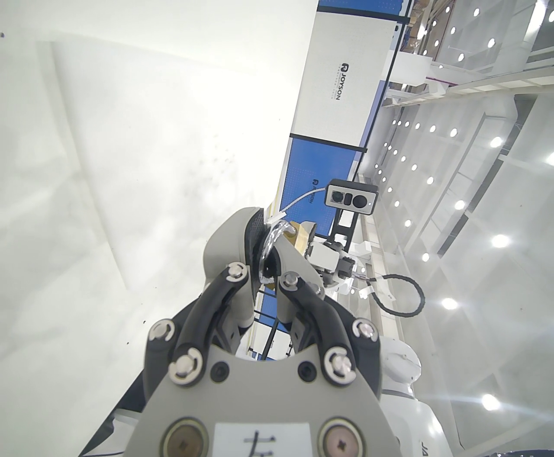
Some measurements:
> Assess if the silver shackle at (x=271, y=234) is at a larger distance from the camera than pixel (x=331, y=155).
no
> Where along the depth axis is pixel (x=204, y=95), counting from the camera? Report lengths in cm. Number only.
21.2
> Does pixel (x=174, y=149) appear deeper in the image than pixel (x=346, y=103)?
no
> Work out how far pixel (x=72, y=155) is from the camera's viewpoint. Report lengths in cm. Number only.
11.8
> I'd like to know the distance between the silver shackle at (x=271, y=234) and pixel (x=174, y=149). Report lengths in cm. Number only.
14.3
